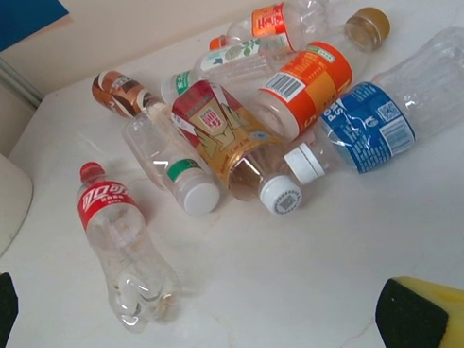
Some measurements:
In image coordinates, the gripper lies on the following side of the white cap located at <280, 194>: left.
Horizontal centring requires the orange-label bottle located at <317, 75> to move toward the left.
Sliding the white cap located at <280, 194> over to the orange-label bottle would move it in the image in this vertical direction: up.
